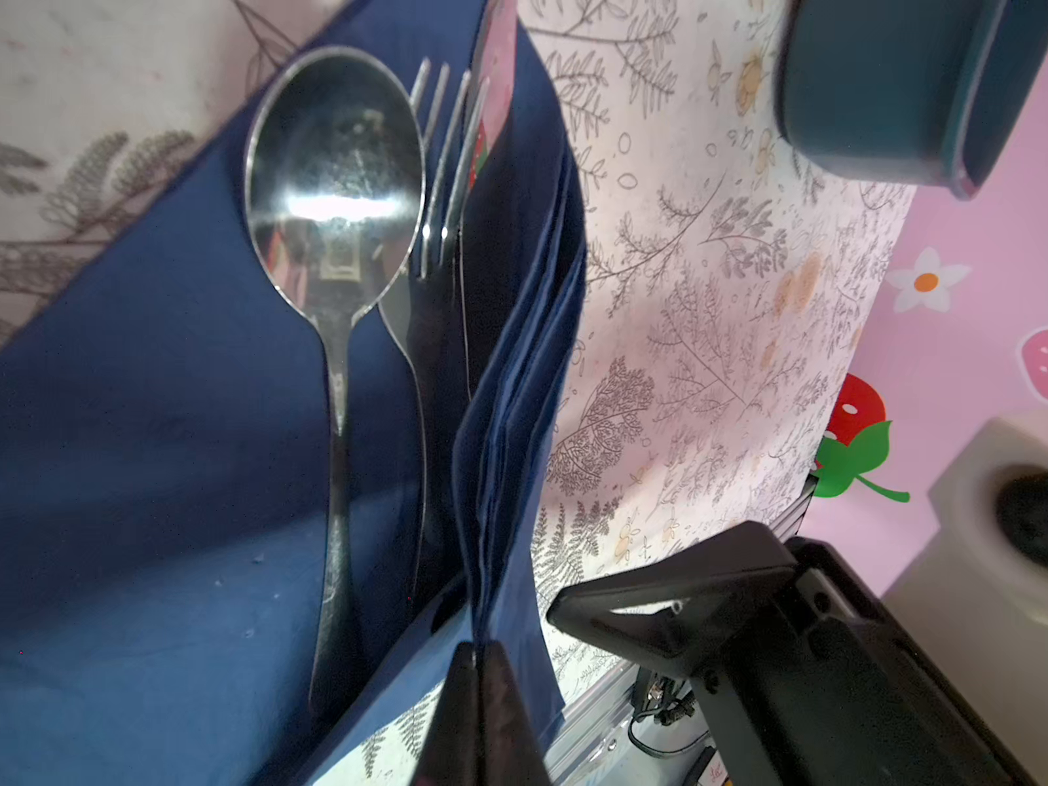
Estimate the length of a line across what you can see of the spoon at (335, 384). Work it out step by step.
Real span ≈ 16.2 cm
Edges: (335, 46), (335, 720)
Apparent span = 720 − 46 = 674 px
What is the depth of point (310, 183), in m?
0.083
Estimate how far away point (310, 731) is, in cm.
13.3
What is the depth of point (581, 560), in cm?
22.3
